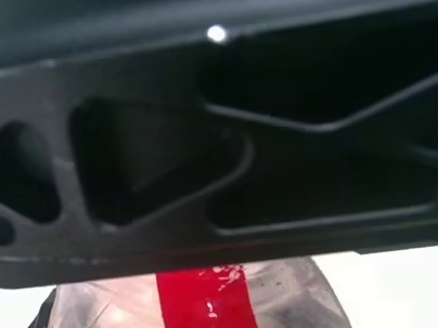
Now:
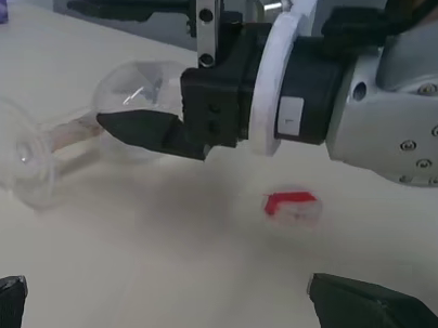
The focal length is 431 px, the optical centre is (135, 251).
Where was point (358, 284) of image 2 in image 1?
on the gripper
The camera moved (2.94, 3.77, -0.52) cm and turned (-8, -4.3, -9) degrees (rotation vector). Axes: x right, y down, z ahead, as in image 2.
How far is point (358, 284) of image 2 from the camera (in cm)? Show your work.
Same point in image 1: it moves with the camera, so can't triangulate
Depth by eye ≈ 8.9 cm
